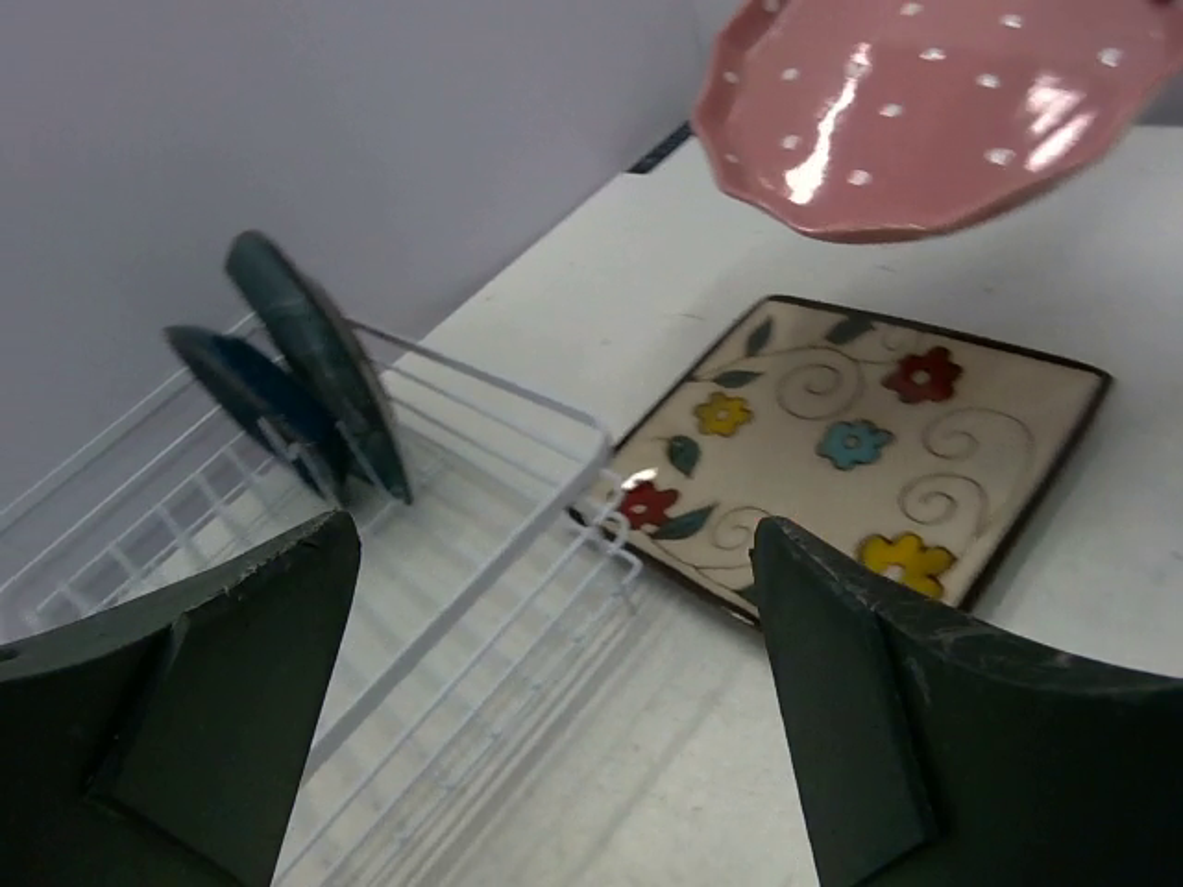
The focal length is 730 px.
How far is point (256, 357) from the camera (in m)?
0.441
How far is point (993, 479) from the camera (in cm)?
34.4
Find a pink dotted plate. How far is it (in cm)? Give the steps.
Pixel: (877, 121)
Endpoints: (694, 121), (1134, 121)
Span in pixels = 1134 - 694 = 440 px
Real span ≈ 17.3 cm
Depth = focal length × real span / span in pixels = 730 × 17.3 / 440 = 28.7 cm
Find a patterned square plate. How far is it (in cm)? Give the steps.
Pixel: (906, 438)
Endpoints: (641, 425), (1024, 516)
Span in pixels = √((1024 - 641)² + (516 - 425)²) = 394 px
Real span ≈ 21.1 cm
Depth = focal length × real span / span in pixels = 730 × 21.1 / 394 = 39.1 cm
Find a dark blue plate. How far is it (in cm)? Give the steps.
Pixel: (322, 352)
Endpoints: (246, 233), (411, 494)
Span in pixels = √((411 - 246)² + (494 - 233)²) = 309 px
Real span ≈ 17.3 cm
Depth = focal length × real span / span in pixels = 730 × 17.3 / 309 = 40.9 cm
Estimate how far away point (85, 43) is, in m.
0.447
